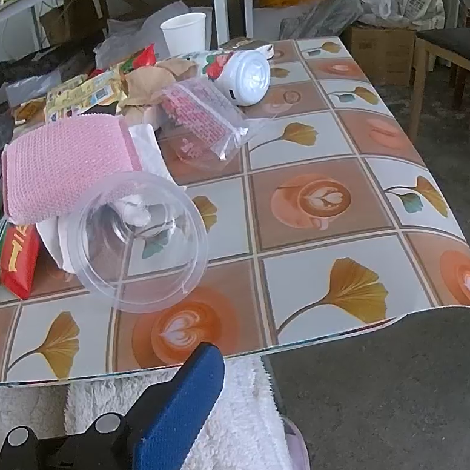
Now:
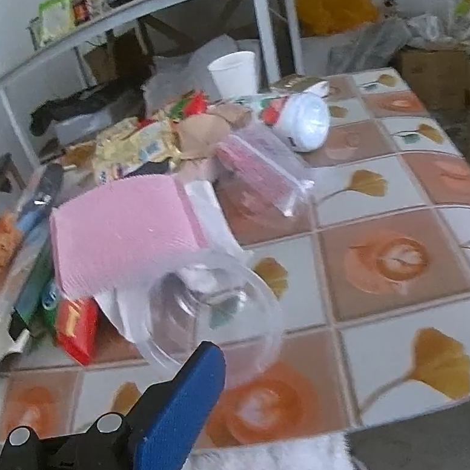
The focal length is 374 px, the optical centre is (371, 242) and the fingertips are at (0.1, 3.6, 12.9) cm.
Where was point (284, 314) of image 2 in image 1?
[210, 244]
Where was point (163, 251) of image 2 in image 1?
[103, 179]
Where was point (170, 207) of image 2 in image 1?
[113, 142]
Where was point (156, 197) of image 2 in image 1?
[101, 133]
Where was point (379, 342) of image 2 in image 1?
[297, 269]
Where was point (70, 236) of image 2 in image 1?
[19, 166]
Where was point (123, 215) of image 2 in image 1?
[69, 147]
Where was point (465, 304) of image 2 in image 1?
[382, 239]
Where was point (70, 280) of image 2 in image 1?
[17, 205]
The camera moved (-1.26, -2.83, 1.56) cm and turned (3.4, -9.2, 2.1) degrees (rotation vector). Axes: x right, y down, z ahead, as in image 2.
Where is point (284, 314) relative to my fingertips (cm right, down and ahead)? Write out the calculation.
Same point in image 1: (210, 244)
Lens distortion: large, but it has little effect on this depth
Corrected for the turn = (210, 244) rotated by (-3.4, 9.2, -2.1) degrees = (277, 270)
Disparity in y = 270 - 314 = -44 px
Pixels from centre = 270 - 242 = 28 px
Depth = (focal length * move down - pixels from centre * move ahead) / disparity = (374 * (-2.83) - 28 * 1.56) / (-44) = (-1058.42 - 43.68) / (-44) = -1102.1 / (-44) = 25.0 cm
Right of the camera: about -6.0 cm
Down from the camera: about 4.9 cm
Offset = (right, down, depth) - fingertips = (-6.0, 4.9, 25.0) - (0.1, 3.6, 12.9) = (-6.1, 1.3, 12.1) cm
Between the fingers? no
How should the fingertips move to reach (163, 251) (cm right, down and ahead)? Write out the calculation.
Same point in image 1: (103, 179)
Lens distortion: too large to triangulate
Estimated depth: about 20.5 cm
Right of the camera: about -12.8 cm
Down from the camera: about 0.5 cm
Offset = (right, down, depth) - fingertips = (-12.8, 0.5, 20.5) - (0.1, 3.6, 12.9) = (-12.9, -3.1, 7.6) cm
Between the fingers? no
